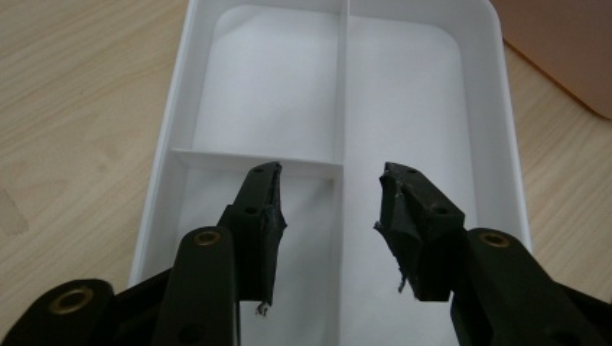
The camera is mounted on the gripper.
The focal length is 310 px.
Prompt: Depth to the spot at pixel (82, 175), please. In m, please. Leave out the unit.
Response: 0.152

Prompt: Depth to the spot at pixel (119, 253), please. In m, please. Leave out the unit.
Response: 0.142

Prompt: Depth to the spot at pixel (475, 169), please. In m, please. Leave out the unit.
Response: 0.166

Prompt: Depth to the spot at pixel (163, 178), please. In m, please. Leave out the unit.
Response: 0.129

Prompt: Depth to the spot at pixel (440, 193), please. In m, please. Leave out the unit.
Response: 0.082

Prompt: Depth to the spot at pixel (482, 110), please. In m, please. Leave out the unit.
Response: 0.166

